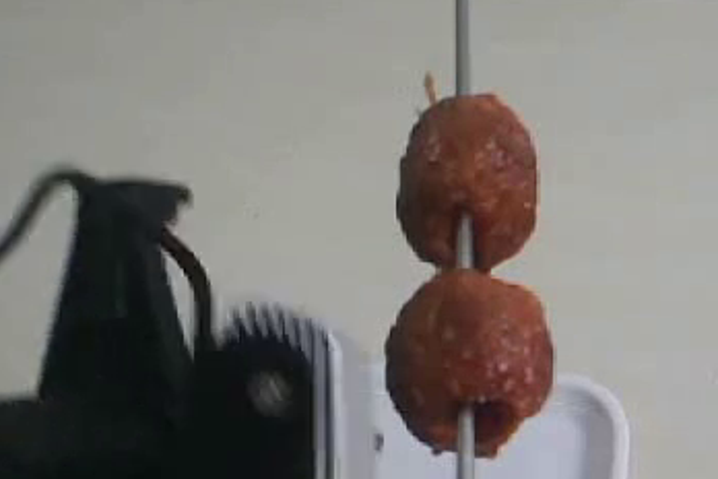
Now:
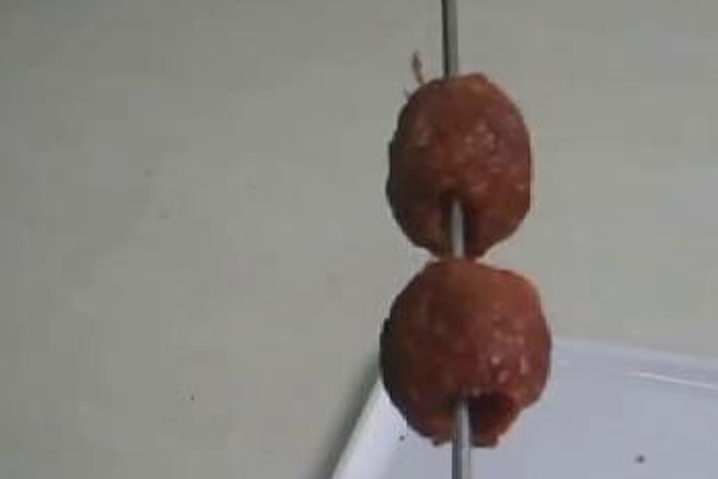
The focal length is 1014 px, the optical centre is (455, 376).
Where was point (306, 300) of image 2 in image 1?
hidden
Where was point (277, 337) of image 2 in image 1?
hidden
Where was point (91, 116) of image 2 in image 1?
out of view
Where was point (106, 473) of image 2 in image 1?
out of view
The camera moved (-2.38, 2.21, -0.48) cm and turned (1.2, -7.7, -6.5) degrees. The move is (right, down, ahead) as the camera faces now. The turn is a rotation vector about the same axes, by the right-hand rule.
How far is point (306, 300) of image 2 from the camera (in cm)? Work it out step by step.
In image 1: hidden, so can't triangulate
Depth by eye ≈ 52.4 cm
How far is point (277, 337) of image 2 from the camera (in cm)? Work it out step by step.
In image 1: hidden, so can't triangulate
Depth by eye ≈ 51.1 cm
